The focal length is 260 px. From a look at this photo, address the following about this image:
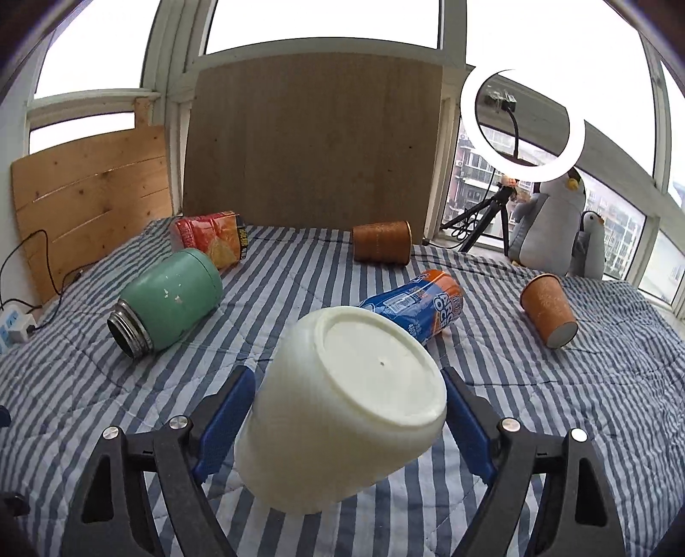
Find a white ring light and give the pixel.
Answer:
(522, 124)

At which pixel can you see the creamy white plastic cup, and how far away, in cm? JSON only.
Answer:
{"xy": [343, 407], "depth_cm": 7.1}

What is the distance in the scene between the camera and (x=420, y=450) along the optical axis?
0.076m

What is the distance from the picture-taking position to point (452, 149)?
1.566 feet

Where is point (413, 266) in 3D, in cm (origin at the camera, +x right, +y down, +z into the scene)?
(11.8, -5.3, 42.8)

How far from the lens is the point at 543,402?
19.8 cm

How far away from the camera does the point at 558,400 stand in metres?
0.197

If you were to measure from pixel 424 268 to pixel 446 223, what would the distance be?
0.245 meters

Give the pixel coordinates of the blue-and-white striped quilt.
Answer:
[577,407]

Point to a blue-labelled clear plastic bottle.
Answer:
[418, 306]

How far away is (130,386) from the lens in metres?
0.172

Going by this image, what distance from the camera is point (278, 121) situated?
439 mm

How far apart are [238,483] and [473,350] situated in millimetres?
259

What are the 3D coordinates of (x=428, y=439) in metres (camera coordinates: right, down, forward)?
(0.028, 0.047, 0.076)

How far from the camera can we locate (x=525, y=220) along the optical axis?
1.656 feet

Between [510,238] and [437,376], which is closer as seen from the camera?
[437,376]

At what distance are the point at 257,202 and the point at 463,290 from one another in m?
0.436

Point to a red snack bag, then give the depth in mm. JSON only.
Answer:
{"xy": [212, 239], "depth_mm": 312}

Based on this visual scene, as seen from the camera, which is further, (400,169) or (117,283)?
(400,169)

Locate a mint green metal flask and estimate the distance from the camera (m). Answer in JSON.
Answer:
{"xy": [166, 301], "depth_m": 0.202}

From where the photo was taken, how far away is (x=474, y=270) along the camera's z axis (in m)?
0.437

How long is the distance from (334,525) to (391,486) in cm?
4.7

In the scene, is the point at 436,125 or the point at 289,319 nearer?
the point at 289,319
